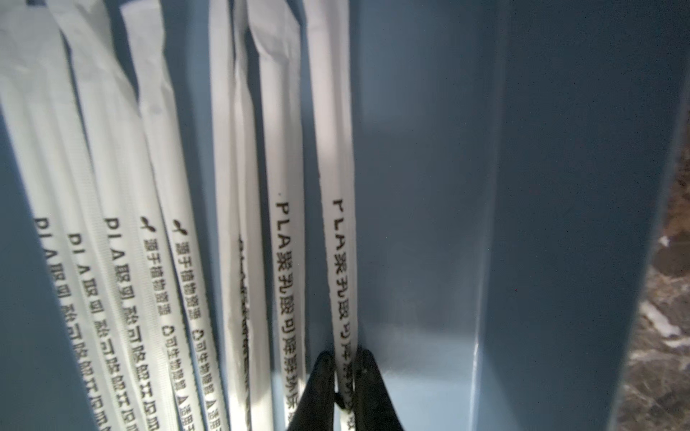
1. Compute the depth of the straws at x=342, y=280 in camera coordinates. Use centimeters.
8.4
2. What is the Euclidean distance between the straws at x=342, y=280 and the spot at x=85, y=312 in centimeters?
9.9
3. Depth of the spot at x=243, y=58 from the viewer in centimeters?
7.2
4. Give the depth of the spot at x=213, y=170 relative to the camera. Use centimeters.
8.3
